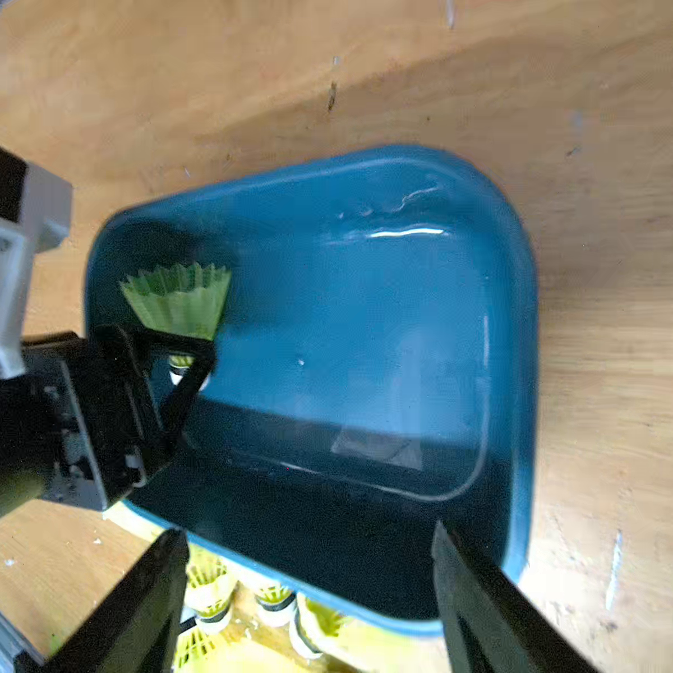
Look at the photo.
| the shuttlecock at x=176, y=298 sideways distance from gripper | 3 inches left. |
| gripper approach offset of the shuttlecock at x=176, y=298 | 6 inches. |
